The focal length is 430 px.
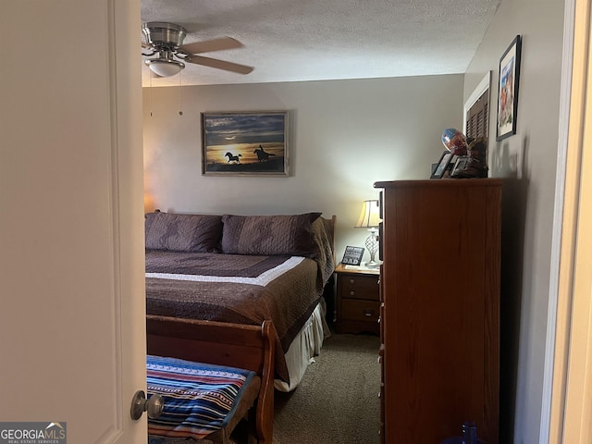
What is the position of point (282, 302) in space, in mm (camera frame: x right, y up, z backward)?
(-80, -478, -2539)

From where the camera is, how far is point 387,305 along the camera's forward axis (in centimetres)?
168

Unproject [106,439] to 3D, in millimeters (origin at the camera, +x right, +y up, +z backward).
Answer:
(-335, -386, -754)

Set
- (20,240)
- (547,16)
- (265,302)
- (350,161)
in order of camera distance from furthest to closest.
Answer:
(350,161) → (265,302) → (547,16) → (20,240)

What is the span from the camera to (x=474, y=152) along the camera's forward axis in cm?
189

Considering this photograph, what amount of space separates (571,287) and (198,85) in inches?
157

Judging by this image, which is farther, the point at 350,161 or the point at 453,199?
the point at 350,161

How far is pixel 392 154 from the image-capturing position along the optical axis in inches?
154

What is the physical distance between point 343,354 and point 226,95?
8.79ft

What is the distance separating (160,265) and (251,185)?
1.39 m

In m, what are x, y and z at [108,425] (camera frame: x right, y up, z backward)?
(-0.34, -0.36, -0.76)

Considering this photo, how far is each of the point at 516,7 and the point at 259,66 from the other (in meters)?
2.16

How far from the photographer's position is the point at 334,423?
7.75 feet

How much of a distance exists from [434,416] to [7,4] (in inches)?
70.3

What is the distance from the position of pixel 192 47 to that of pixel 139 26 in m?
1.89

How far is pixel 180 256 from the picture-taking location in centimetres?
357

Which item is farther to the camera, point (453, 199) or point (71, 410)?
point (453, 199)

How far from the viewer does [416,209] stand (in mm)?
1637

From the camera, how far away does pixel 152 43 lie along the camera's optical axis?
264 centimetres

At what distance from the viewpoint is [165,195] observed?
4.48 meters

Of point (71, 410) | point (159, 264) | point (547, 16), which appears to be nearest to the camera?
point (71, 410)

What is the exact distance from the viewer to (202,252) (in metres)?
3.78

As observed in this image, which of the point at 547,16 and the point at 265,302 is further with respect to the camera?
the point at 265,302
